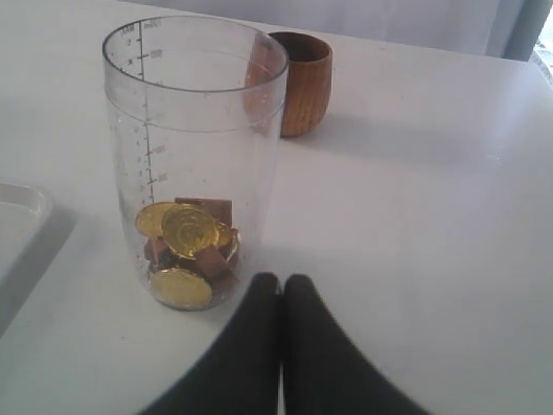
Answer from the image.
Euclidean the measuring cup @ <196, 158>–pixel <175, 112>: 1.0 inches.
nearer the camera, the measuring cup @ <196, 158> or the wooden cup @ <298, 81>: The measuring cup.
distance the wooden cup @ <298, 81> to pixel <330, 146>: 3.1 inches.
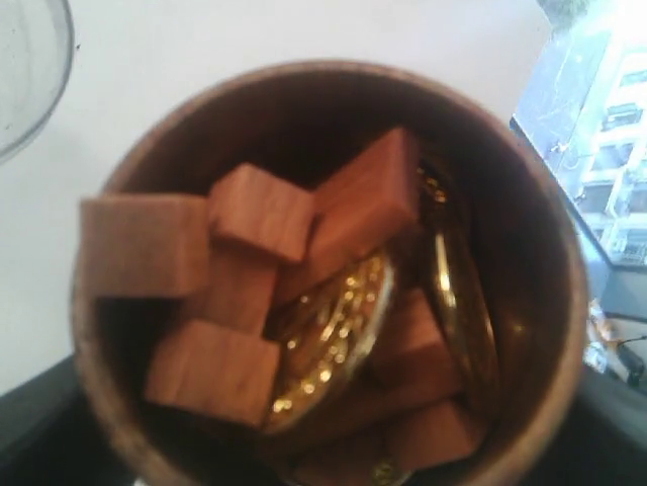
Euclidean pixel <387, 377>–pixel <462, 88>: 17.9 inches.
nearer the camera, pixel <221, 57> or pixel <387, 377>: Pixel <387, 377>.
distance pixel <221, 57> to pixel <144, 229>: 11.8 inches.
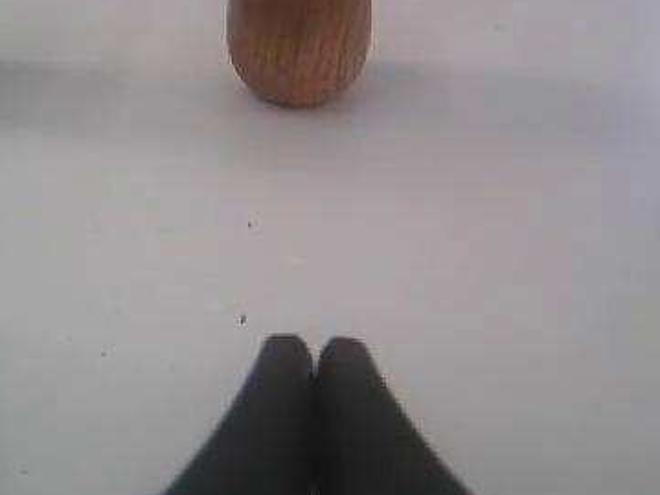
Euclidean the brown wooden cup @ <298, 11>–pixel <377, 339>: 6.6 inches.
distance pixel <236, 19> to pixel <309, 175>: 3.6 inches.
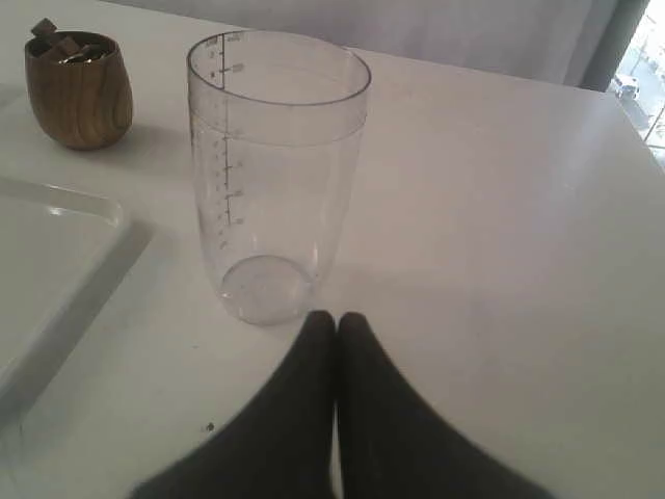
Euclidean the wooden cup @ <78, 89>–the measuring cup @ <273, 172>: 9.4 inches.
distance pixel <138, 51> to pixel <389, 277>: 17.3 inches.
